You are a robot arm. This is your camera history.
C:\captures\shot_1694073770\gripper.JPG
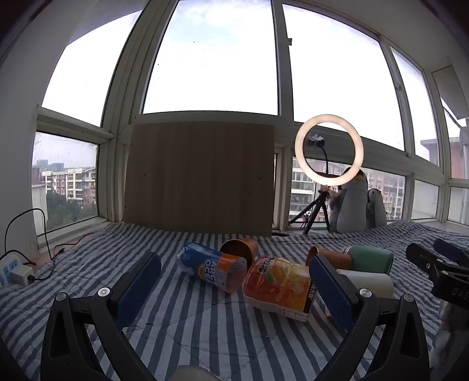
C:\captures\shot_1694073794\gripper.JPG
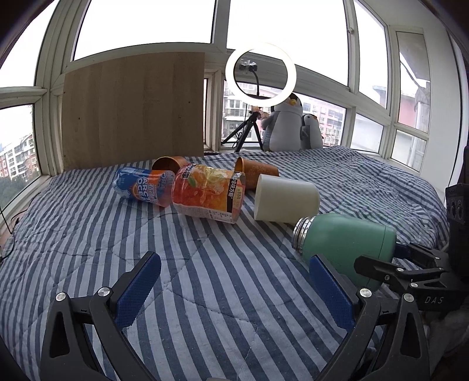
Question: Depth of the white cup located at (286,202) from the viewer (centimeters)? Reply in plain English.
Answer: 25.2 centimetres or so.

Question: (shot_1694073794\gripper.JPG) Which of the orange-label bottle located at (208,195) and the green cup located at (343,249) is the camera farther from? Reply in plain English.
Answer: The orange-label bottle, by depth.

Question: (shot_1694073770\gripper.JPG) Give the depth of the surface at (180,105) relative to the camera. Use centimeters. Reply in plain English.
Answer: The camera is 64.5 centimetres from the surface at (180,105).

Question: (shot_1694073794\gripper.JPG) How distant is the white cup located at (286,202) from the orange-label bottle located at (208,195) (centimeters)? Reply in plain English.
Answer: Best guess: 11.0 centimetres.

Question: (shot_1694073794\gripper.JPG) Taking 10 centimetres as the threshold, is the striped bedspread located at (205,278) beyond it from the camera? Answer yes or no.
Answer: Yes

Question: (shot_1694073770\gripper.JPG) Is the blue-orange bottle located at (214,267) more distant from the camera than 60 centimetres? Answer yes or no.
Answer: No

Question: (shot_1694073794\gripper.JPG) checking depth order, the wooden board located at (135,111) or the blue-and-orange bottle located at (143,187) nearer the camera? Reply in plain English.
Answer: Closer: the blue-and-orange bottle

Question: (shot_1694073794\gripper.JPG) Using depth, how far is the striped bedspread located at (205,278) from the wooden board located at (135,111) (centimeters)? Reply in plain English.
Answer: I get 56.7 centimetres.

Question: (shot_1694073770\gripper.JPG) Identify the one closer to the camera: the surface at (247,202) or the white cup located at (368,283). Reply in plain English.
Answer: The white cup located at (368,283) is in front.

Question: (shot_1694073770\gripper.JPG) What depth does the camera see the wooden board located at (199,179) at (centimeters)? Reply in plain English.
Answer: It's 60.2 centimetres away.

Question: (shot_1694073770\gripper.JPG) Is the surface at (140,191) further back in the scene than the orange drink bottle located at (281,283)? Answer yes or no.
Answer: Yes

